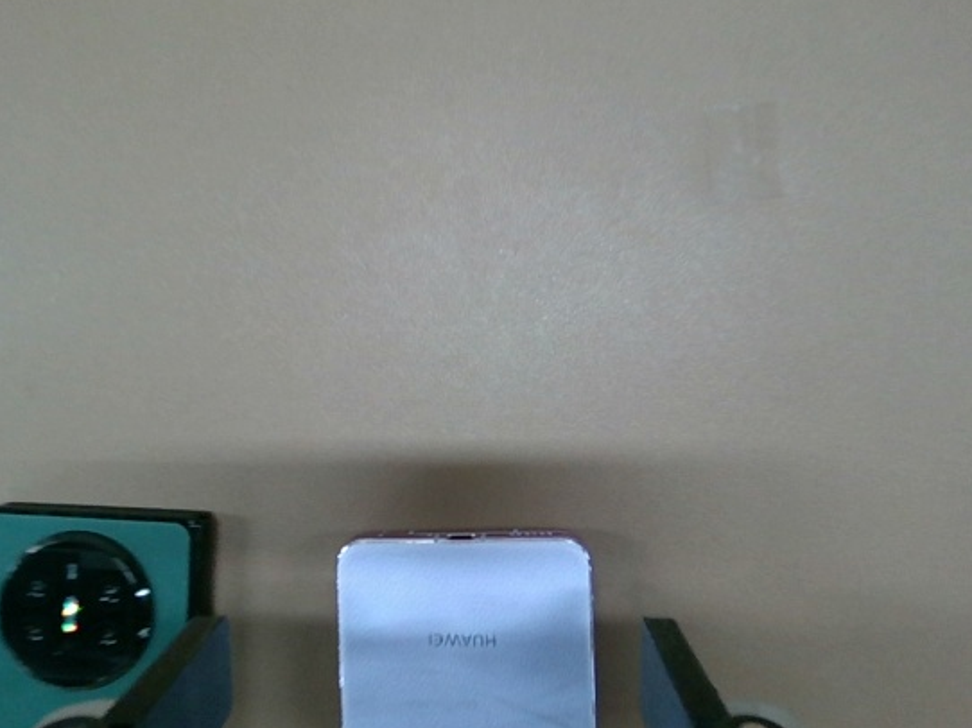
If a tracker's offset is estimated x minus true x (rightward positive), and it put the estimate on the pale phone at [468, 660] when the truth was the green phone at [70, 626], is the offset negative or positive? Answer: positive
If you sort the green phone at [70, 626] and the pale phone at [468, 660] by x ascending, which is at index 0, the green phone at [70, 626] or the pale phone at [468, 660]? Answer: the green phone
